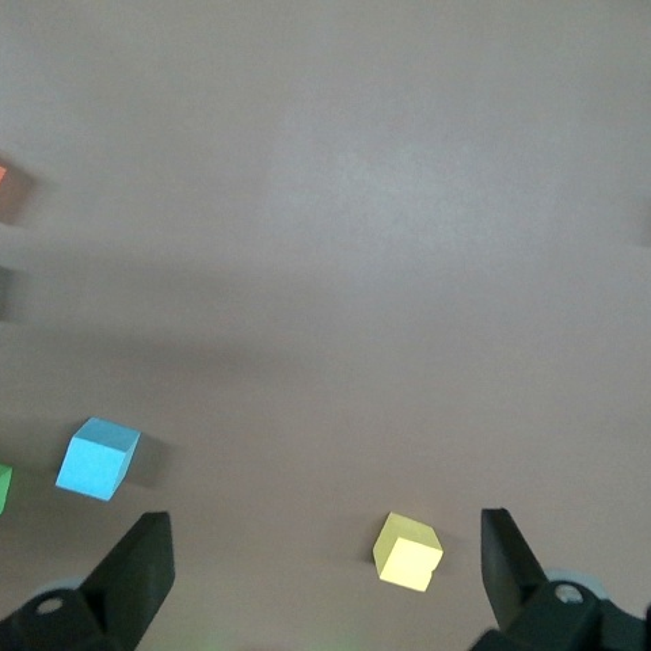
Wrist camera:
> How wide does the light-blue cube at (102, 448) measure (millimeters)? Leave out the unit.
65
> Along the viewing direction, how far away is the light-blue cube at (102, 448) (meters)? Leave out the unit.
0.567
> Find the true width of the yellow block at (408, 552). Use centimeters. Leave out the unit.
8.3
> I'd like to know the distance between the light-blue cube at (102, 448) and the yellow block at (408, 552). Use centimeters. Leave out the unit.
37.3
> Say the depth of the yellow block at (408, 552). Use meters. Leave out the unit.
0.634
